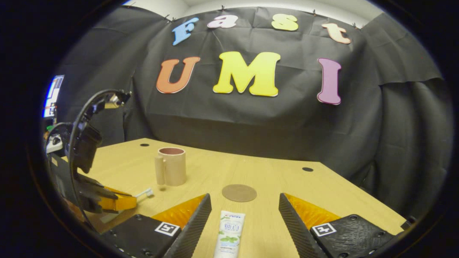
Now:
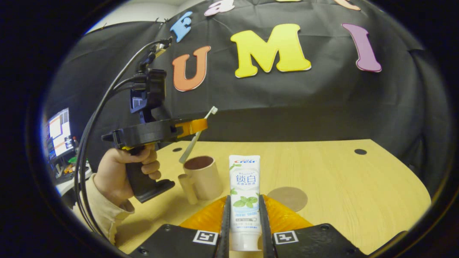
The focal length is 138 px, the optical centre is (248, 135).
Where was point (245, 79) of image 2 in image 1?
[220, 95]
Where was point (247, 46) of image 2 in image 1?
[230, 66]
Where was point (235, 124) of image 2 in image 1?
[202, 132]
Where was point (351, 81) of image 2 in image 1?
[309, 111]
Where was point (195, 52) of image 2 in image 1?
[185, 60]
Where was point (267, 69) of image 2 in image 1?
[240, 90]
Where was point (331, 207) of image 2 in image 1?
[275, 201]
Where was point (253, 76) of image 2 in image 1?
[227, 93]
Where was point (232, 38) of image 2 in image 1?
[221, 55]
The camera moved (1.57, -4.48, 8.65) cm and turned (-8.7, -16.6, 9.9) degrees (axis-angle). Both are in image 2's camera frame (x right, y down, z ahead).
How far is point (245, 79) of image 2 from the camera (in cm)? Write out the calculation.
Match in image 1: (220, 95)
Lens distortion: too large to triangulate
Depth: about 61.4 cm
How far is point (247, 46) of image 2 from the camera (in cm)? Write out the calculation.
Match in image 1: (230, 66)
Lens distortion: too large to triangulate
Depth: about 55.7 cm
